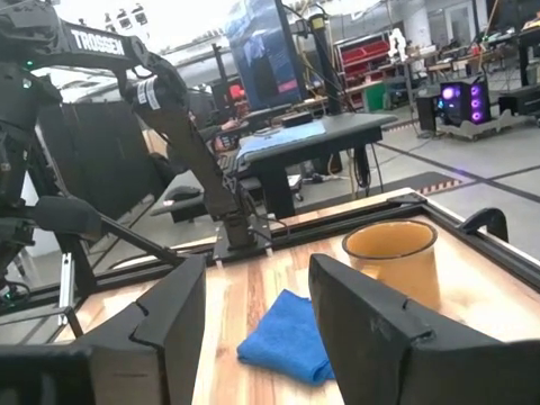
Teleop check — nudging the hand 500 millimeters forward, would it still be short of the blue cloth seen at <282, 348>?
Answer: no
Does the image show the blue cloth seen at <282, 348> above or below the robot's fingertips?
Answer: below
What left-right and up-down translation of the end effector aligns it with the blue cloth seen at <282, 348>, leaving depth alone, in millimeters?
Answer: 63 millimeters to the right and 267 millimeters down
